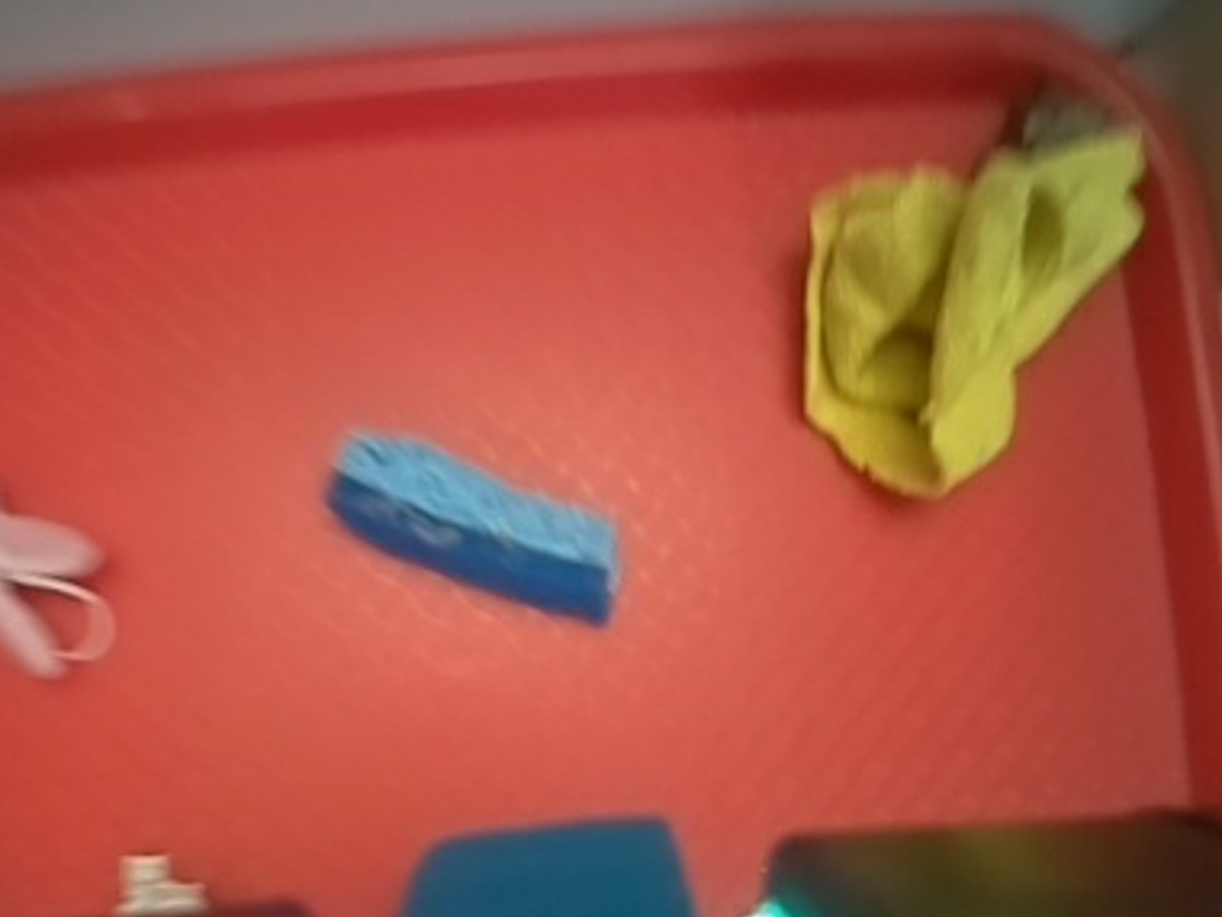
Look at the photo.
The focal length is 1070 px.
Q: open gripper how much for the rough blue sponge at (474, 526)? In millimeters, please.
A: 27 mm wide.
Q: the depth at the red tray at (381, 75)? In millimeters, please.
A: 270 mm or so.
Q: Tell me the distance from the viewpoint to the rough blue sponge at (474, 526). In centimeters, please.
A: Its depth is about 26.5 cm.
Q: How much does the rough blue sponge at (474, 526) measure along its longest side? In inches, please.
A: About 3.0 in.
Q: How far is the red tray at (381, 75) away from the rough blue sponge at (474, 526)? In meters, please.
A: About 0.120 m apart.
